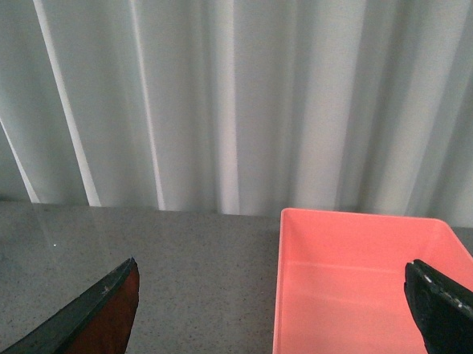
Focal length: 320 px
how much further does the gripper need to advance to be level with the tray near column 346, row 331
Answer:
19.9cm
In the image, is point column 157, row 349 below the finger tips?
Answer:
Yes
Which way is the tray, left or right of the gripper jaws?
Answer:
Right
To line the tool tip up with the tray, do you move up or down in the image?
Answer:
Down
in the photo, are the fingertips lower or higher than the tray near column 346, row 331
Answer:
Higher
